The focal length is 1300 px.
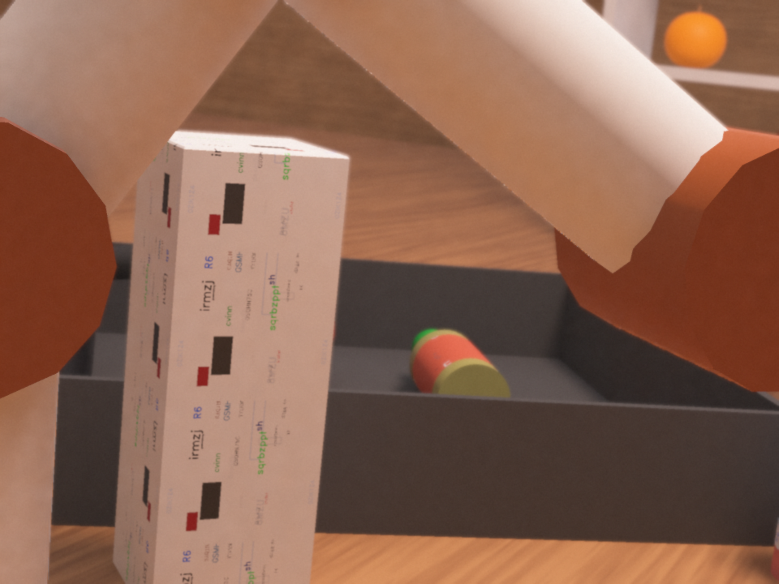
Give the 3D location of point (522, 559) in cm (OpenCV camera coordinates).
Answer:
(6.7, 13.5, 65.6)

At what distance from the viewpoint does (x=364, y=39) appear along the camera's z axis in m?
0.410

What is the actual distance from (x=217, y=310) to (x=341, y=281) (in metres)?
0.522

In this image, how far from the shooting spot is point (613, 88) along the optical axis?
412 mm

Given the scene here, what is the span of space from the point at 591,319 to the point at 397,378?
164 millimetres

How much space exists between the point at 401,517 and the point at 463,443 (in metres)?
0.050

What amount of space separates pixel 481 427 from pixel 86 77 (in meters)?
0.342

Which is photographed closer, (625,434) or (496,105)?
(496,105)

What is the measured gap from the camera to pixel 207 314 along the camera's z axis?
0.521m

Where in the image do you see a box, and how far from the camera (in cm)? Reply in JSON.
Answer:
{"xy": [228, 360], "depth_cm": 52.9}

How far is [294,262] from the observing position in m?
0.532

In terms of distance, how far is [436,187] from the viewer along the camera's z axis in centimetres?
234.0

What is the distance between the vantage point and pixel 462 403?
0.662 m

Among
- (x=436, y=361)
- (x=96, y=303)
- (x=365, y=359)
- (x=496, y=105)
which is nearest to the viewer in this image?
(x=96, y=303)

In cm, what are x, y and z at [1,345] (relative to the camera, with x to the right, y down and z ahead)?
(-11.2, 1.6, 37.6)

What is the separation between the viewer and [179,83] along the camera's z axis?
39.8 centimetres

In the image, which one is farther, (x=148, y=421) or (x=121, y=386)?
(x=121, y=386)

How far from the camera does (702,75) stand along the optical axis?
5.422ft
